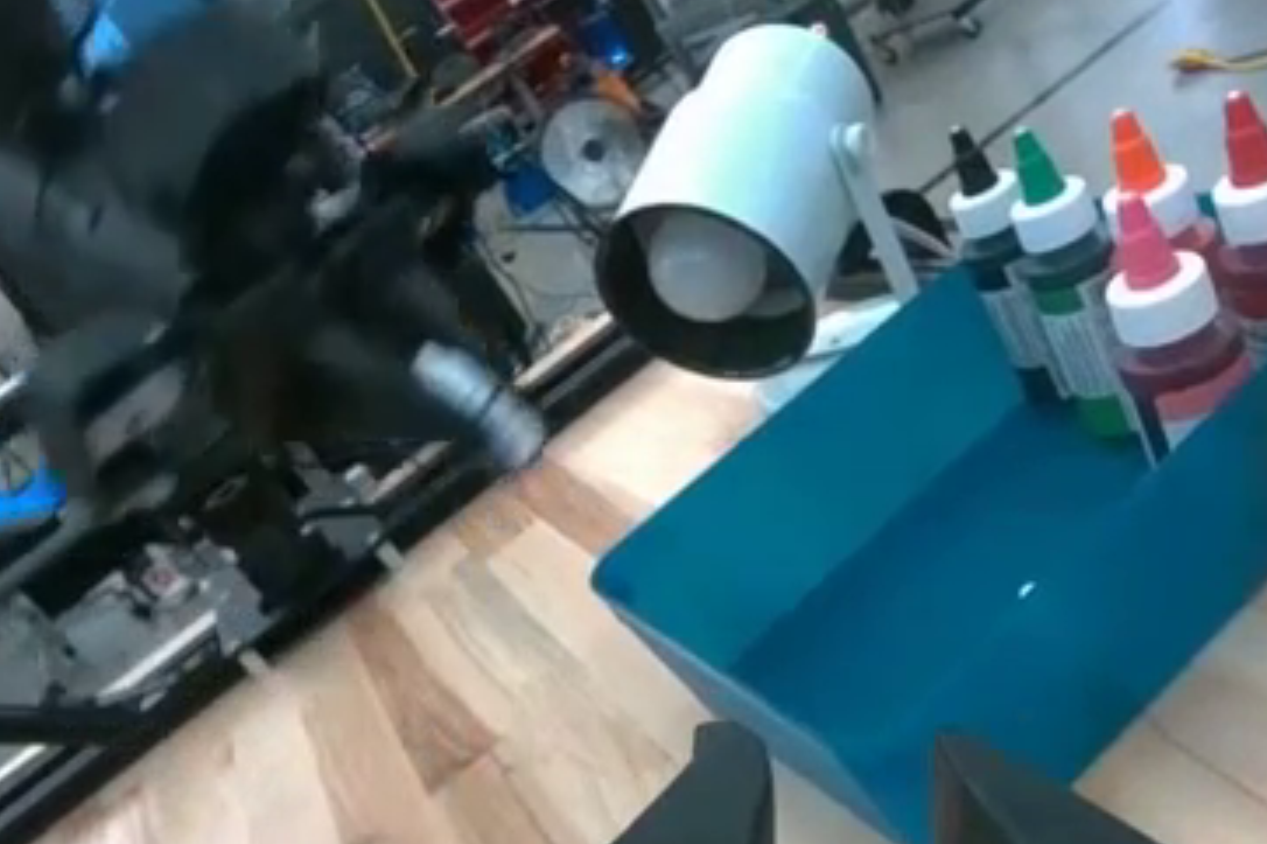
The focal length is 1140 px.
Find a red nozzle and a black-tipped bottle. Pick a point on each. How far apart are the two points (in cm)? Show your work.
Red nozzle: at (1146, 253), depth ≈ 31.0 cm
Black-tipped bottle: at (985, 197), depth ≈ 43.3 cm
Gap in the image plane ≈ 5.9 cm
Depth gap = 43.3 - 31.0 = 12.3 cm
Total distance = sqrt(gap in the image plane^2 + depth gap^2) = sqrt(5.9^2 + 12.3^2) = 13.6 cm
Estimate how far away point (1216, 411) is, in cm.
30.5
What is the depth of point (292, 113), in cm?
33.1
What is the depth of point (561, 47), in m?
4.370
